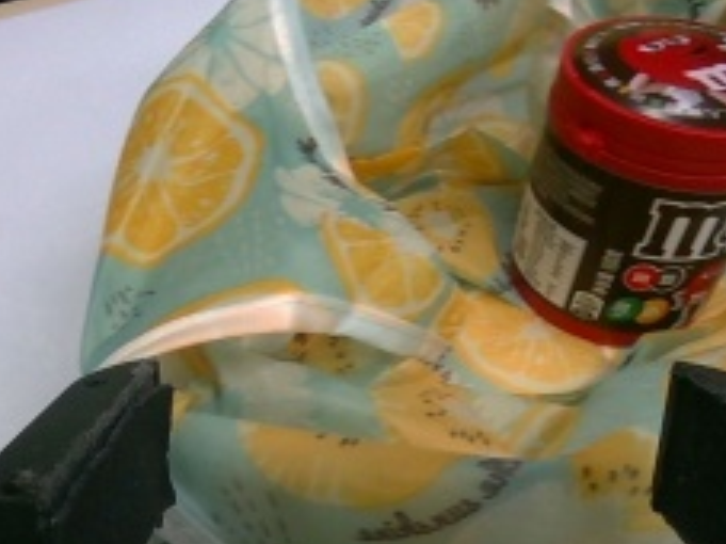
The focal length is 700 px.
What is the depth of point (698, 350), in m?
0.166
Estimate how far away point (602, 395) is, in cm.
14.4
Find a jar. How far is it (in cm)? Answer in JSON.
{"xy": [654, 174], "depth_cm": 17.0}
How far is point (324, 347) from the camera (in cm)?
14.7
